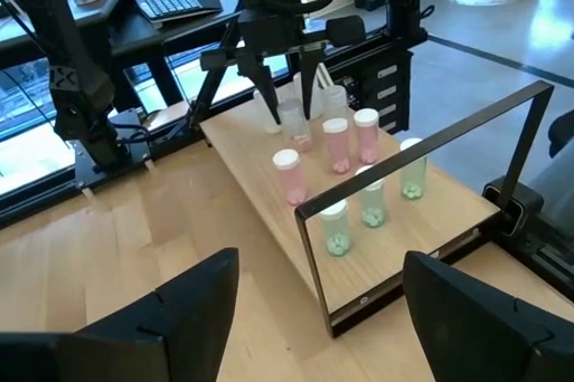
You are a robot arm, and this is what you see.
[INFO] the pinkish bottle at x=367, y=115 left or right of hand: right
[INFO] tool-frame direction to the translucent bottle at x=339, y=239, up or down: down
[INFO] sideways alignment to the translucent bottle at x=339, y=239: 36 millimetres right
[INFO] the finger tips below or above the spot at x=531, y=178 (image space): below
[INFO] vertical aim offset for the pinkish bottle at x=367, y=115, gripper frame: 11 millimetres up
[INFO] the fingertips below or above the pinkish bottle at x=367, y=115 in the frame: below
